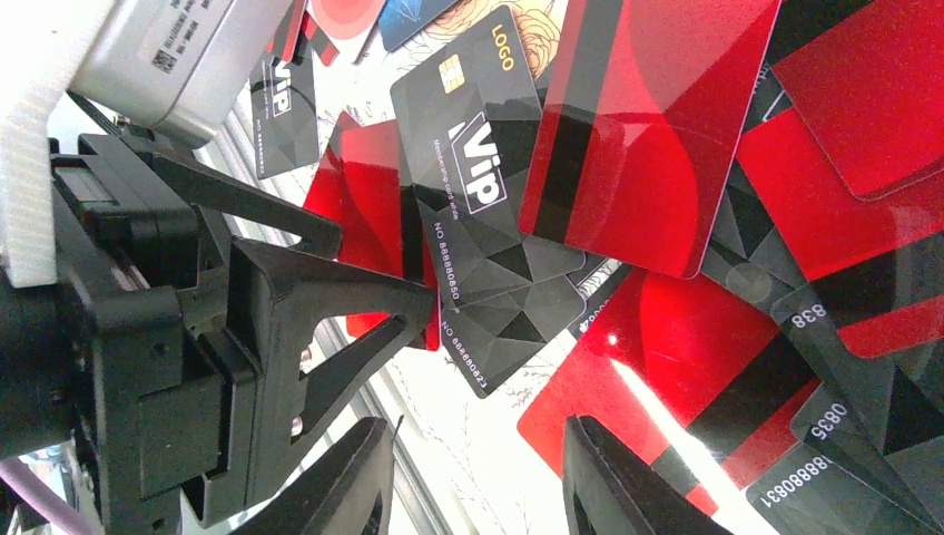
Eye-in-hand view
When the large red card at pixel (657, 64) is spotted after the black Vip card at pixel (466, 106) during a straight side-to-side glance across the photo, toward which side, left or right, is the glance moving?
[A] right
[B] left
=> A
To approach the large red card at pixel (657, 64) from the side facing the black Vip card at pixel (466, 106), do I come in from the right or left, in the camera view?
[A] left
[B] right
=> A
